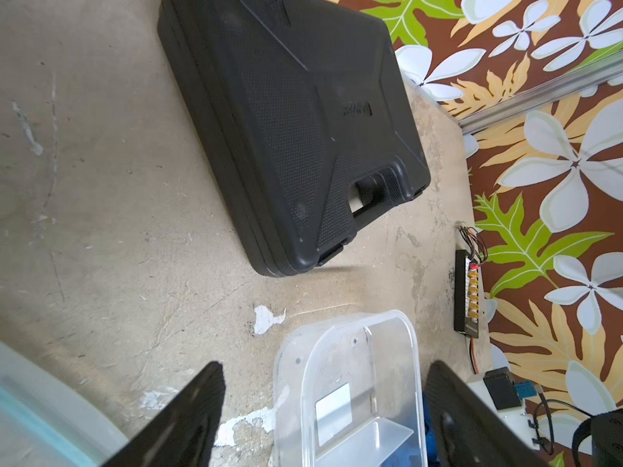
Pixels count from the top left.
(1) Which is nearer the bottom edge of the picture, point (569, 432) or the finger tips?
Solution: point (569, 432)
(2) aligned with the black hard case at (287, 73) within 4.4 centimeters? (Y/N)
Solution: N
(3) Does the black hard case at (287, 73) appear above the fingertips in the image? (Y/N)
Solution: Y
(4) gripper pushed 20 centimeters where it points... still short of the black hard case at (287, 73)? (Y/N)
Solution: N
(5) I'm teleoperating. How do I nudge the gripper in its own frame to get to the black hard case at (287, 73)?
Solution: 2.9 centimeters to the left, 9.6 centimeters up, 14.2 centimeters forward
